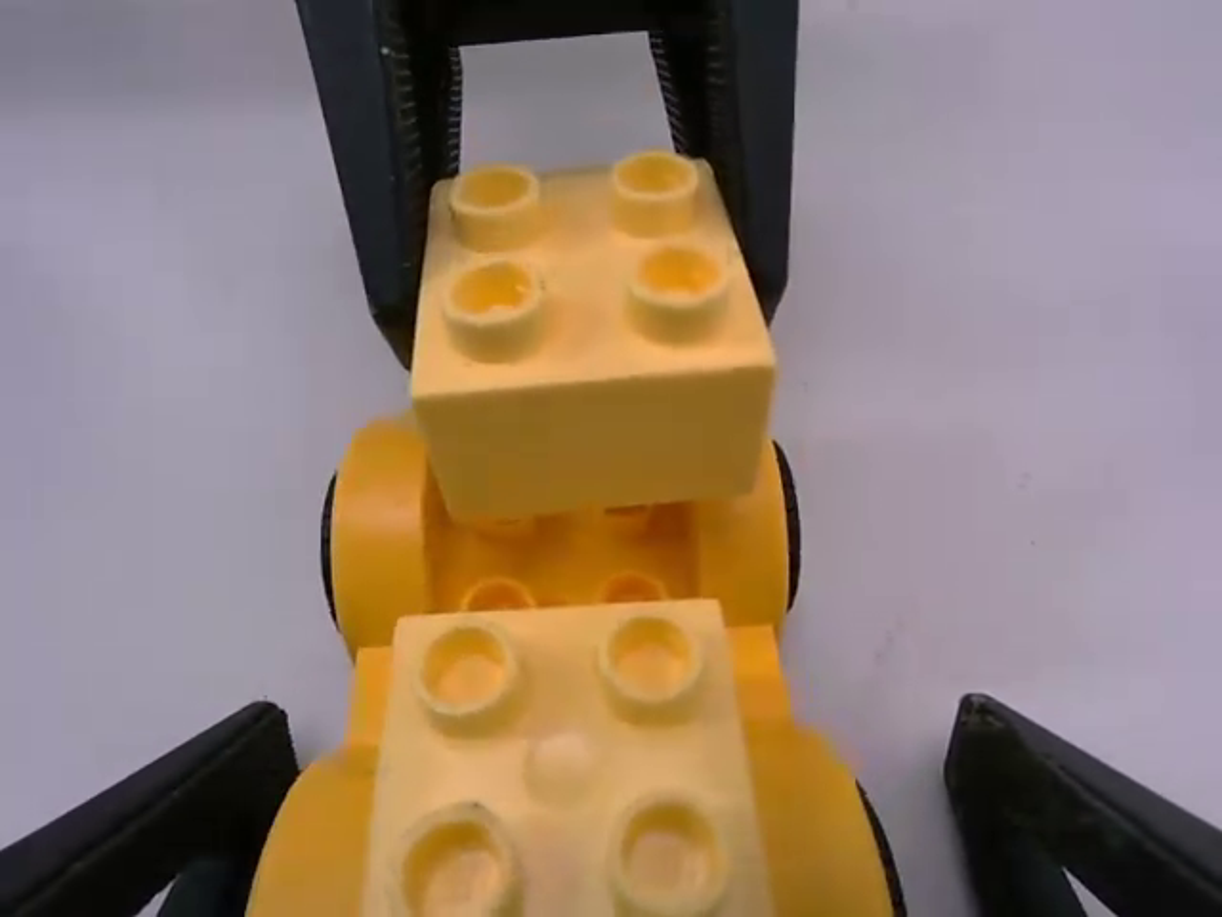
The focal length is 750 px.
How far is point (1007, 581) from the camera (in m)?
0.120
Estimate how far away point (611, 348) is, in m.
0.068
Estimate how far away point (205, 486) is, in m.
0.135
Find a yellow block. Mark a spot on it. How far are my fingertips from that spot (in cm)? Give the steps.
Where the fingertips would meet: at (618, 741), depth ≈ 9.5 cm
Yellow block: at (587, 434), depth ≈ 7.0 cm
Forward = object depth − fingertip depth = 7.0 − 9.5 = -2.5 cm
Right of the fingertips ≈ -0.3 cm
Down from the fingertips ≈ -3.8 cm
Straight-line distance = √(forward² + right² + down²) = √((-2.5)² + (-0.3)² + (-3.8)²) = 4.6 cm
